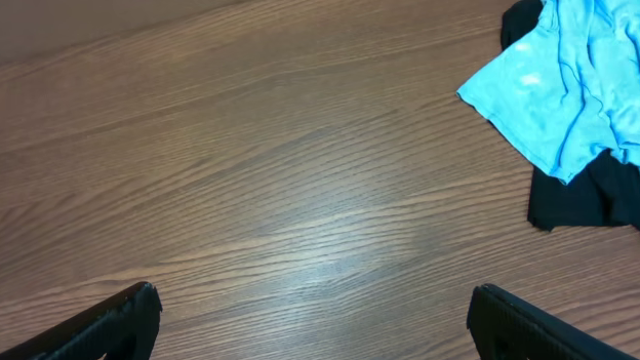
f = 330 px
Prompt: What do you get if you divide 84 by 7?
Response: 84 divided by 7 is 12.

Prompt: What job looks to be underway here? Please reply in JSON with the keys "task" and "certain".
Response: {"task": "possibly handling or folding cloth", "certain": false}

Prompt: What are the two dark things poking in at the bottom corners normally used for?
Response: They look like gripper fingers, which are used for grasping and holding objects.

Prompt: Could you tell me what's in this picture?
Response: A brown wood-grain surface with a bright blue cloth lying on top of a black one at the upper right, and two dark gripper fingers at the bottom corners.

Prompt: What's the distance to the spot at pixel (542, 249) from the camera position?
Response: 38.6 centimeters

